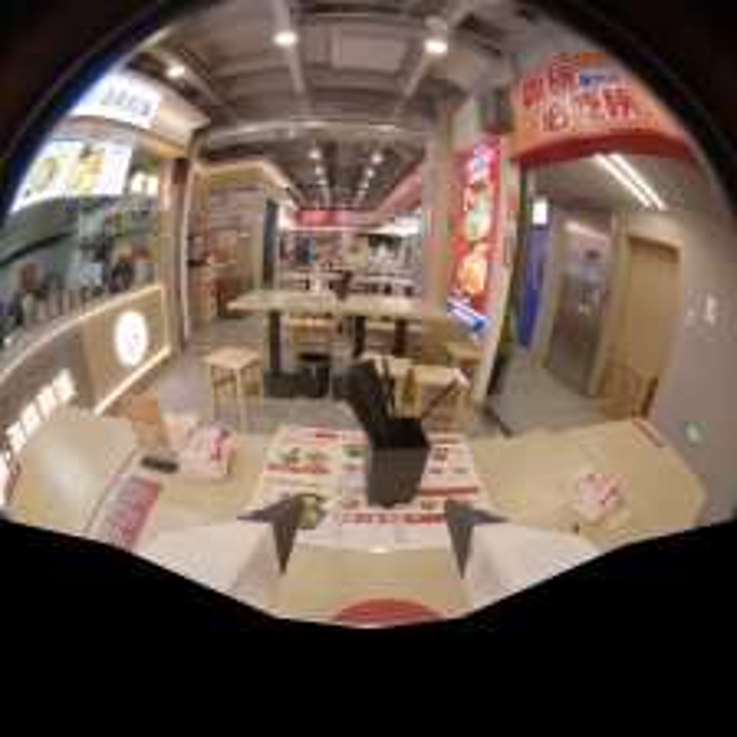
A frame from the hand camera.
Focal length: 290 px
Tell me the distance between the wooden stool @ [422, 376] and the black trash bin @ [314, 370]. About 83.0 cm.
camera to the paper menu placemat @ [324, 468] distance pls About 51.5 cm.
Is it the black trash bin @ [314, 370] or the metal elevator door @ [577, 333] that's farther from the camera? The metal elevator door.
